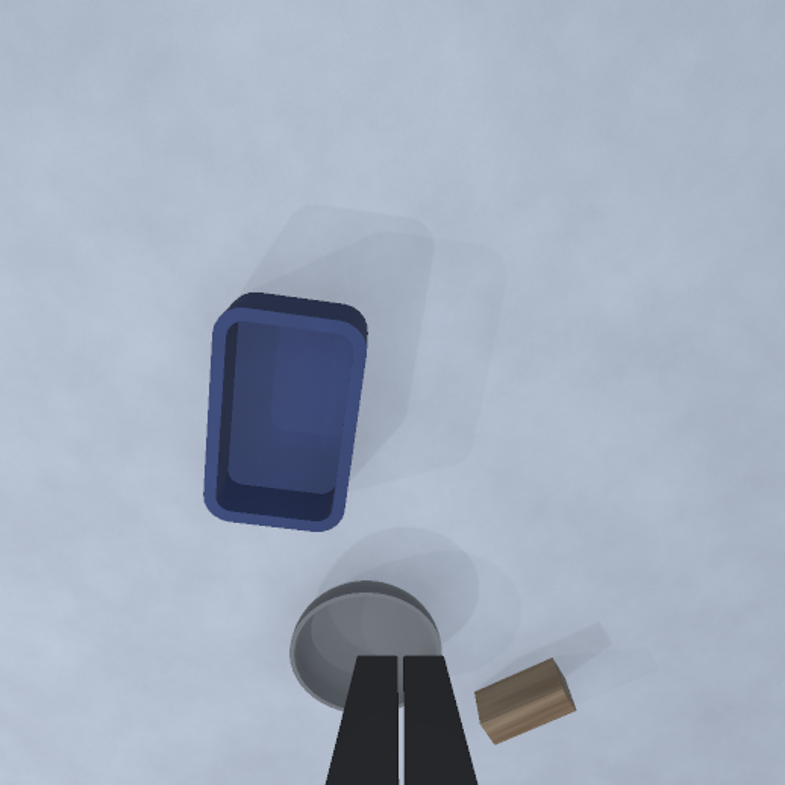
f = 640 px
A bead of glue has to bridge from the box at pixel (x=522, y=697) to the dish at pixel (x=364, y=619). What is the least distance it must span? approximately 4.3 cm
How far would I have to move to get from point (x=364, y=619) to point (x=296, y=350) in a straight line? approximately 18.1 cm
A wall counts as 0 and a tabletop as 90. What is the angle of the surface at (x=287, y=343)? approximately 90°
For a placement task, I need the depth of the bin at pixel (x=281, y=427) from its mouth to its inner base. approximately 2.9 cm
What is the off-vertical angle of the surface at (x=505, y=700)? approximately 0°
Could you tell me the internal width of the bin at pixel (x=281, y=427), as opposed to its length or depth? approximately 6.2 cm
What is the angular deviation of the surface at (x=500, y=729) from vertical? approximately 90°
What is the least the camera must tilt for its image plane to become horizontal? approximately 21°
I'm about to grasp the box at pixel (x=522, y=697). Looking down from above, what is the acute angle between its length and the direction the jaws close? approximately 29°
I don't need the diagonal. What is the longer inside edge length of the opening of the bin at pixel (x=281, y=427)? approximately 10.5 cm
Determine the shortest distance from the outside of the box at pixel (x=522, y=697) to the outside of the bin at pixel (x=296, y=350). approximately 17.4 cm
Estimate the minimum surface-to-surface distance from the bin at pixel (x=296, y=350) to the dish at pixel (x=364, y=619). approximately 5.1 cm
